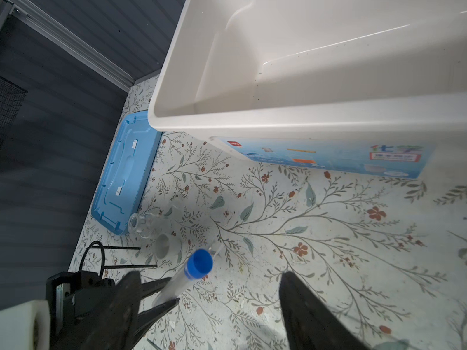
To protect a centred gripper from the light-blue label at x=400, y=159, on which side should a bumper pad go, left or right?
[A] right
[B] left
[A]
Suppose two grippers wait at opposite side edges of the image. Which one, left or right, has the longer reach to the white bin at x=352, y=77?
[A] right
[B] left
[B]
